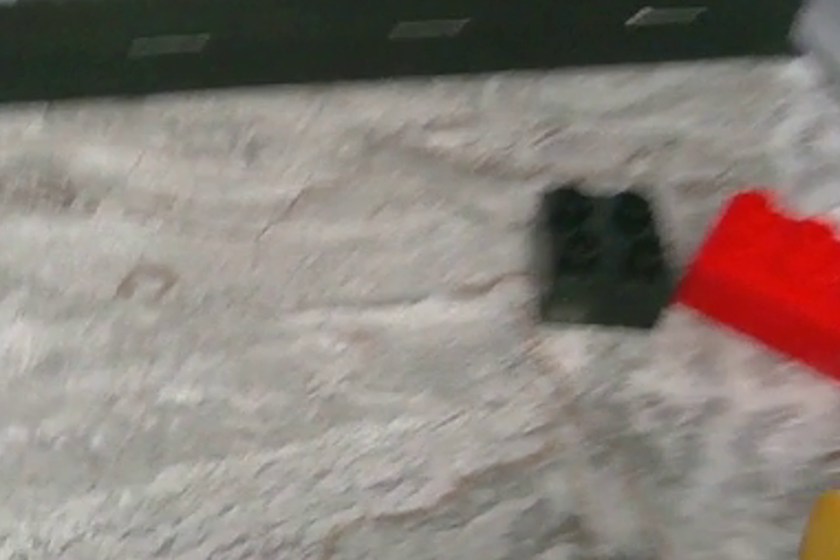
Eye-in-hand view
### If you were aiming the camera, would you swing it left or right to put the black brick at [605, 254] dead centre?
right

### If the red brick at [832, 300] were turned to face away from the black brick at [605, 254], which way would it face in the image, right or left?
right

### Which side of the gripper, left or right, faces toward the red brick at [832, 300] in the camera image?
right

